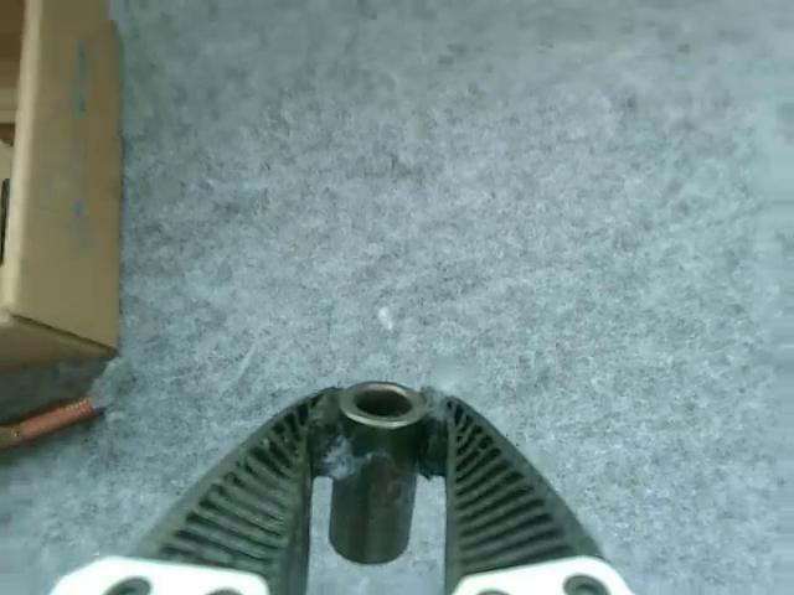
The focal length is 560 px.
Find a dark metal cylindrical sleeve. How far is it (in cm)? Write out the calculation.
Pixel: (367, 538)
Edge pixels: (370, 563), (383, 383)
Size in the image = √((383 - 370)² + (563 - 383)²) = 180 px
Real size ≈ 3.8 cm
Distance = focal length × real size / size in the image = 560 × 3.8 / 180 = 11.8 cm
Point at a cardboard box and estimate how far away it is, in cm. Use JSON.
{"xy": [58, 44], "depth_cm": 20.5}
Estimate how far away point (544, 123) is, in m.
0.22
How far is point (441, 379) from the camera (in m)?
0.20
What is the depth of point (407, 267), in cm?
21.2
